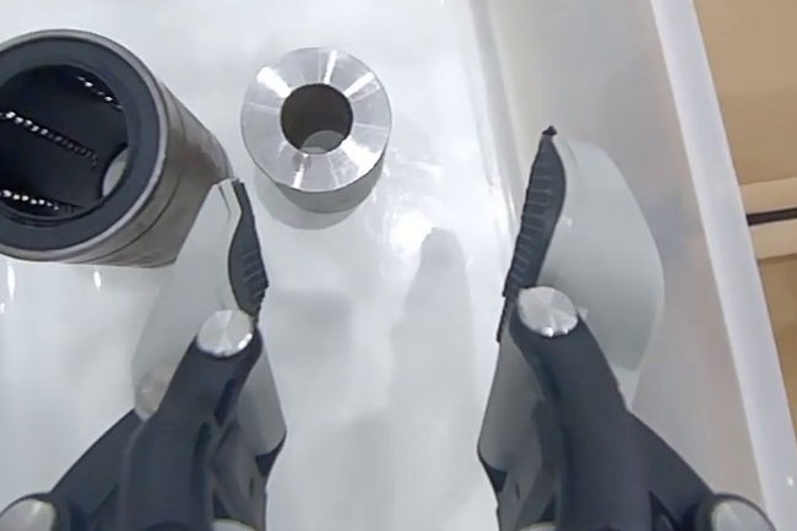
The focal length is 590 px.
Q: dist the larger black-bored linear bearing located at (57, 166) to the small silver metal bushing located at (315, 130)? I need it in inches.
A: 2.6 in
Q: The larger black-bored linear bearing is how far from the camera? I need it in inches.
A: 5.9 in
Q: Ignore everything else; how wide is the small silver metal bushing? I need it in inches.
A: 1.6 in
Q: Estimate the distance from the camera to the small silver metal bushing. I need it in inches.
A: 6.4 in
